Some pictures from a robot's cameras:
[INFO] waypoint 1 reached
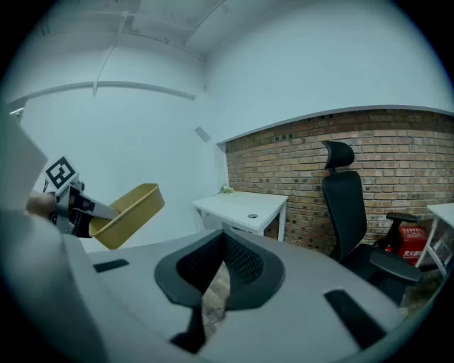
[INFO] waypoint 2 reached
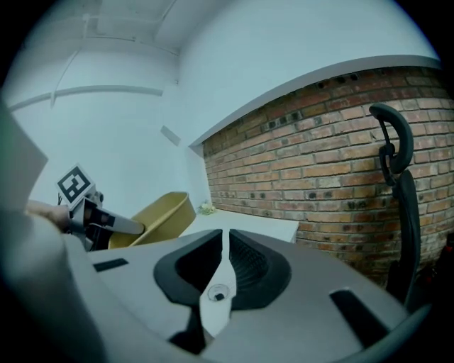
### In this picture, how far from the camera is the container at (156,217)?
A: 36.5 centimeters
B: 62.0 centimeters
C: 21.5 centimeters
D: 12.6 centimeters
C

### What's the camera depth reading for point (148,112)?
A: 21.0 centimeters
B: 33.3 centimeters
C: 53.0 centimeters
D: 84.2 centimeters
D

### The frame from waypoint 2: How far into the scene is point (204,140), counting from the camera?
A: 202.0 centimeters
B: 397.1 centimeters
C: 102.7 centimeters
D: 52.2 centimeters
C

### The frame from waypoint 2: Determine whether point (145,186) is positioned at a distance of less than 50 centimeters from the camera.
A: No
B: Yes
A

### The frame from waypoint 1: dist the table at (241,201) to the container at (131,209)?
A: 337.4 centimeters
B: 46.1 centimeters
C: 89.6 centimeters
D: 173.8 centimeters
C

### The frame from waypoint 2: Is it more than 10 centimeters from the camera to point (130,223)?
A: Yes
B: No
A

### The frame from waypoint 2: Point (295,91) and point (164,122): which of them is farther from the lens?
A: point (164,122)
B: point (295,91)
A

